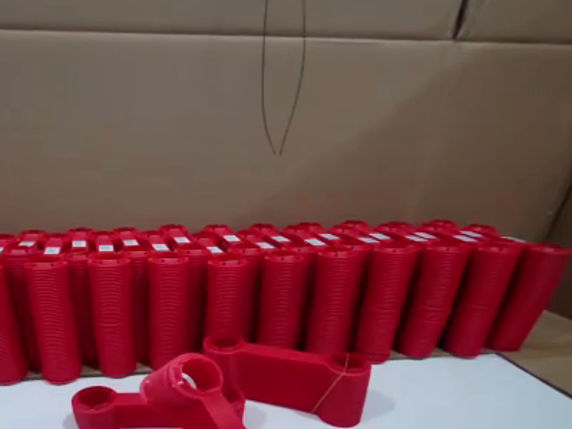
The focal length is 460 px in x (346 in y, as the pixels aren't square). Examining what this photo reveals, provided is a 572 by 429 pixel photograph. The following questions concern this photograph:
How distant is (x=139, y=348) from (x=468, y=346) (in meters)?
0.394

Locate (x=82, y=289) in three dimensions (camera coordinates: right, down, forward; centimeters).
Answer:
(-20.3, 9.6, 42.9)

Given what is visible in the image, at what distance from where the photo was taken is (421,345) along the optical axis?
0.566m

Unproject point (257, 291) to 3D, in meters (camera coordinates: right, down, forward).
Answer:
(-0.029, 0.107, 0.485)

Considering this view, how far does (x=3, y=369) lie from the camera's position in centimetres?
40.8

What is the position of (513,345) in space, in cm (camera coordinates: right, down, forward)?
(27.5, 21.6, 60.2)

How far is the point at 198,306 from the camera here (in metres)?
0.467

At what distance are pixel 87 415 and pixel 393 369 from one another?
0.355m

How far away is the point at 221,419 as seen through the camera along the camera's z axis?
25.3 centimetres

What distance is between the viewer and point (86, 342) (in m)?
0.439

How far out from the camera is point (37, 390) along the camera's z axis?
0.402m

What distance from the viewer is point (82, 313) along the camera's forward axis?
43.1 cm

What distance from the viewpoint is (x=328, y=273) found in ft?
1.654

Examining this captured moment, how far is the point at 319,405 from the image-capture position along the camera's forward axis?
39.8 centimetres
